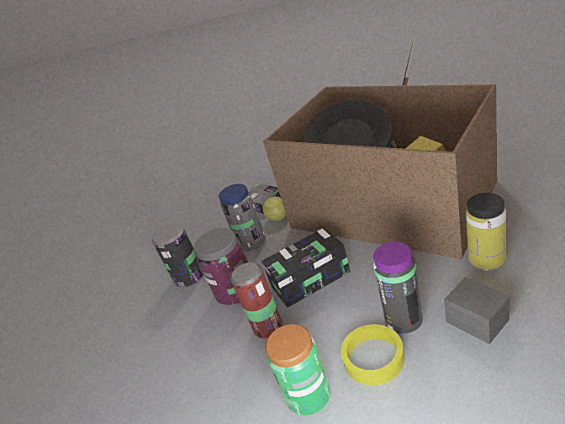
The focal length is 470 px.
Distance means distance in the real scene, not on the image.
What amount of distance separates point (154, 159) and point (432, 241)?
3.372 ft

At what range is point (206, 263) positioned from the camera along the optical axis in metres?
0.848

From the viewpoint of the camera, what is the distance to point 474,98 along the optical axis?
91.3 cm

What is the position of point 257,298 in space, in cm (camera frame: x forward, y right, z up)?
(75.9, -3.9, -13.8)

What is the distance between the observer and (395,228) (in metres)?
0.883

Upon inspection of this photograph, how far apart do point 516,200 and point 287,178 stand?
0.465m

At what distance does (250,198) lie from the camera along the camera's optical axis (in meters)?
0.982

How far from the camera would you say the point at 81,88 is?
262.4 cm

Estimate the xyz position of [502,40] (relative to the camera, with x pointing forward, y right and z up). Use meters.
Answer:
(1.645, 0.783, 0.609)

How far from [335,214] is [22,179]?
1.297 metres

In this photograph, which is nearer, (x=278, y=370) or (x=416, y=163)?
(x=278, y=370)

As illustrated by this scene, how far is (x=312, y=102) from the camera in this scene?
105.3 centimetres

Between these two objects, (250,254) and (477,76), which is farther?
(477,76)

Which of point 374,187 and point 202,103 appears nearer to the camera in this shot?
point 374,187

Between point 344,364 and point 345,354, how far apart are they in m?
0.015

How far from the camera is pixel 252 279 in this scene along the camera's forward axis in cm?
74.2

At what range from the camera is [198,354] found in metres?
0.827
